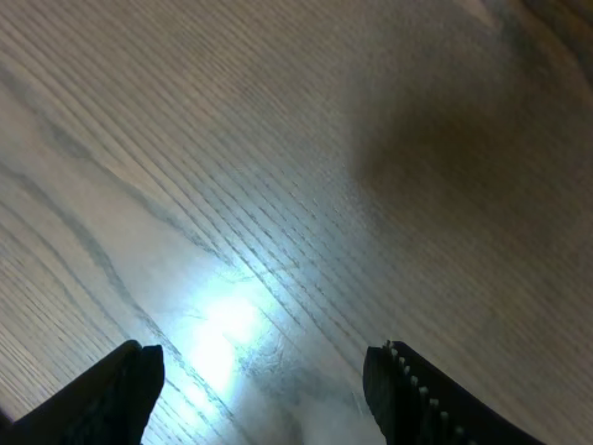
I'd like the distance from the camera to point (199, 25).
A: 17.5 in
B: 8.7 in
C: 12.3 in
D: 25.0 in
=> B: 8.7 in
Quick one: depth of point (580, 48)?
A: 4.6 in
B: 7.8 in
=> B: 7.8 in
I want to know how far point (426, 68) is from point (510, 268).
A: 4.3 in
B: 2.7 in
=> A: 4.3 in
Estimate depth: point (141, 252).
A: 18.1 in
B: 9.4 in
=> B: 9.4 in
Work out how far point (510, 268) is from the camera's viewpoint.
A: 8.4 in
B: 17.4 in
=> A: 8.4 in
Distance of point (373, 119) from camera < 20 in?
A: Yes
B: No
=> A: Yes
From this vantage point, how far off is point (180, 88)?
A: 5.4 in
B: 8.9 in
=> B: 8.9 in
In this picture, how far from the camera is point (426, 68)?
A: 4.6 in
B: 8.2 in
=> B: 8.2 in
